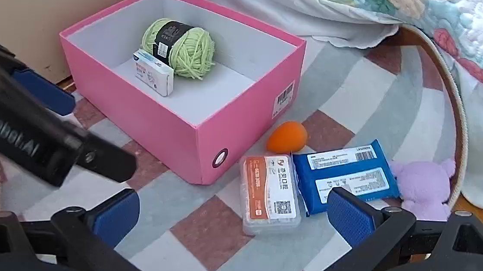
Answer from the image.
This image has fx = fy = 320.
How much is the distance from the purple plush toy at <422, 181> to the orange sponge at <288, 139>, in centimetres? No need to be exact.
18 centimetres
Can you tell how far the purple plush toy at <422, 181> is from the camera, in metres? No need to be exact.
0.33 metres
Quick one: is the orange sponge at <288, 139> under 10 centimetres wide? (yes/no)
yes
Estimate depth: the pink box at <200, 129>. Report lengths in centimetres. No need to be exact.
29 centimetres
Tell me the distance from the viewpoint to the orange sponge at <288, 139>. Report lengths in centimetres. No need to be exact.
39 centimetres
